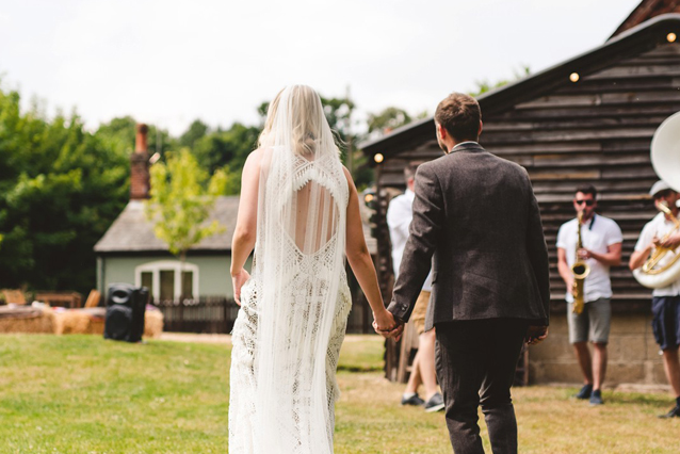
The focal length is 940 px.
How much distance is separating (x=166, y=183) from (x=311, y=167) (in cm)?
3102

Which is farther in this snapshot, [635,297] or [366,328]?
[366,328]

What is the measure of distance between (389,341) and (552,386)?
279cm

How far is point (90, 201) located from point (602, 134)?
32.4 meters

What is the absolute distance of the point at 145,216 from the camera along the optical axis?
119 ft

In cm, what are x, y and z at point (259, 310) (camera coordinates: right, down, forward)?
(-38, 40, 444)

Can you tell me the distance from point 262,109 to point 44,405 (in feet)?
202

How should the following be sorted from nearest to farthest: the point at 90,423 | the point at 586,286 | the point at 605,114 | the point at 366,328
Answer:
the point at 90,423 < the point at 586,286 < the point at 605,114 < the point at 366,328

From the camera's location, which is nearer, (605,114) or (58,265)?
(605,114)

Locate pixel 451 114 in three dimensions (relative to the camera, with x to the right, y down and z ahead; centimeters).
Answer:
(59, -59, 506)

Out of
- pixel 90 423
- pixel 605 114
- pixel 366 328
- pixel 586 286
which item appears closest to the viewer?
pixel 90 423

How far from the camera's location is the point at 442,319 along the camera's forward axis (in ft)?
15.7

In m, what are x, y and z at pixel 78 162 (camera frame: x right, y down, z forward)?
(-11.65, -2.87, 41.75)

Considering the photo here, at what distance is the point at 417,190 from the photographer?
4874 millimetres

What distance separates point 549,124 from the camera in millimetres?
12851

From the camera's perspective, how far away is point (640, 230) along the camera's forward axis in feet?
40.7

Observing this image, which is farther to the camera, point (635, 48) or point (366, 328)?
point (366, 328)

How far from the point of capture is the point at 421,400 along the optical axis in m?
10.4

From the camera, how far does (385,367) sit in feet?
45.3

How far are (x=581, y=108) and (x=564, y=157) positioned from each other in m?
0.70

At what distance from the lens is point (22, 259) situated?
37.0 m

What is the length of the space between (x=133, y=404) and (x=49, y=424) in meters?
1.65

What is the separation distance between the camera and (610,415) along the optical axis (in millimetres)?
9461
